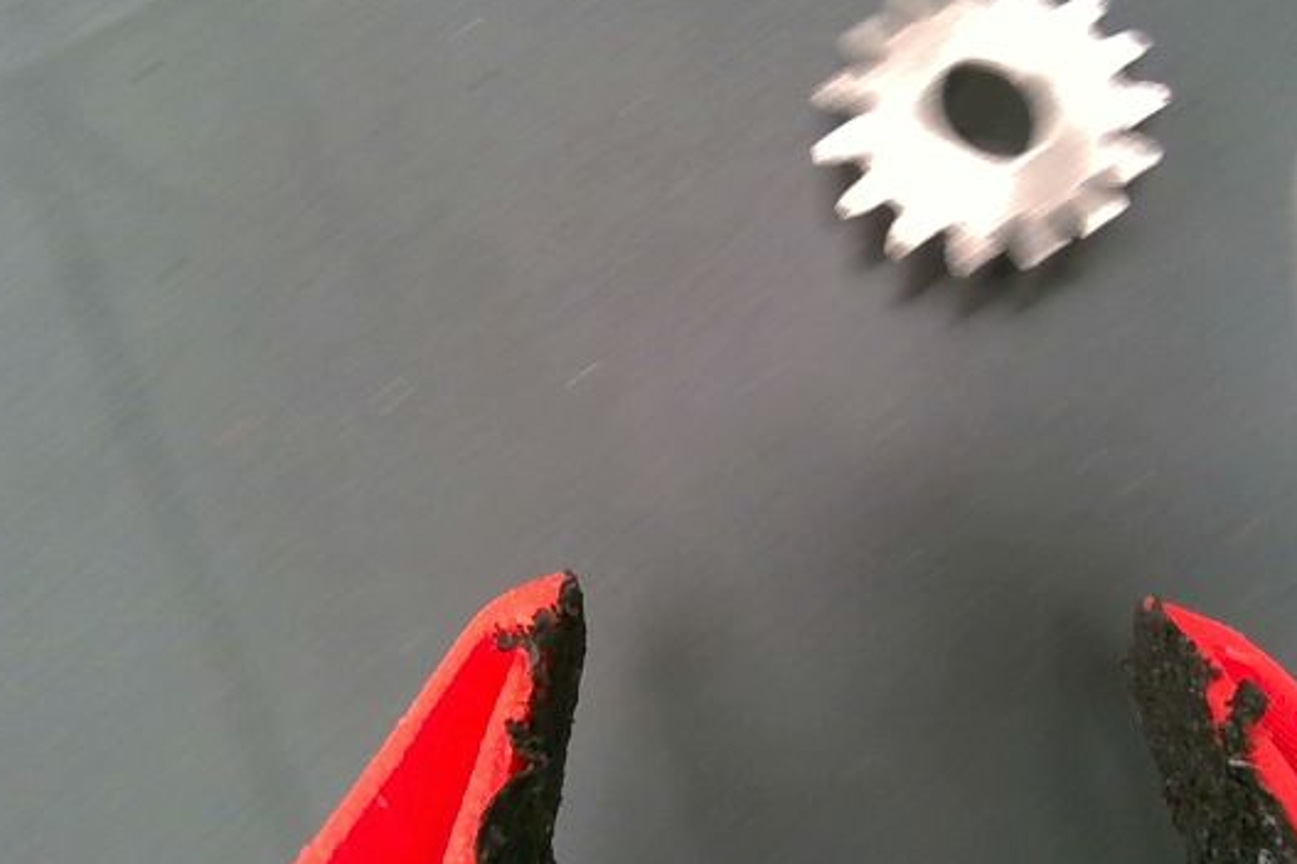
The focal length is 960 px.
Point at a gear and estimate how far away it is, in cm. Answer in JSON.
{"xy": [1029, 193], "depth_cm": 11.6}
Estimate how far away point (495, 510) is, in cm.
13.9
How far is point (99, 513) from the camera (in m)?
0.143
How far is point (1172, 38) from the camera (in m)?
0.144
